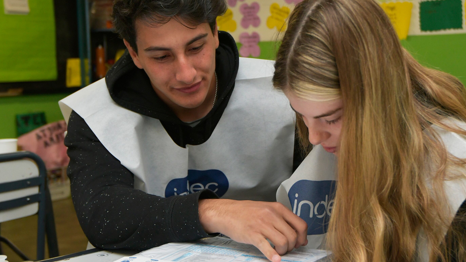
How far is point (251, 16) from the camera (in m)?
2.879
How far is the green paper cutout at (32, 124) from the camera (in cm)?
361.9
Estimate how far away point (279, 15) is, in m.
2.758
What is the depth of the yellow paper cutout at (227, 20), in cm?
300.6
